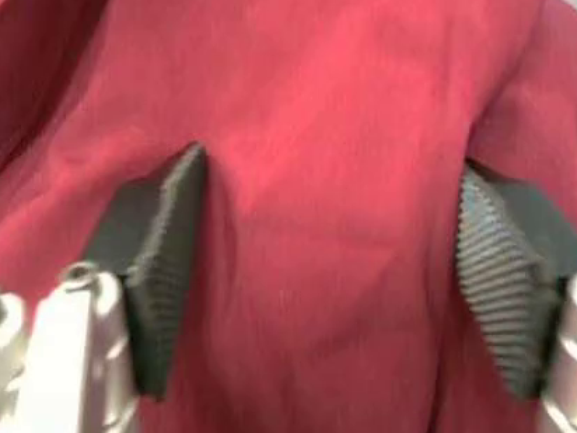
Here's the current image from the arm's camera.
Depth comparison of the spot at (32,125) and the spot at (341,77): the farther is the spot at (32,125).
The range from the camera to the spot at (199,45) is 5.8 inches.
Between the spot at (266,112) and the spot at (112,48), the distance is 2.3 inches.
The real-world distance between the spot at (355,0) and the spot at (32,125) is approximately 4.5 inches.
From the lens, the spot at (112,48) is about 6.0 inches away.
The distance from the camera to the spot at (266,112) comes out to 5.3 inches.
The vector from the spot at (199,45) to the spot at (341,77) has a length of 1.9 inches.
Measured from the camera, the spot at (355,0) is 5.4 inches away.
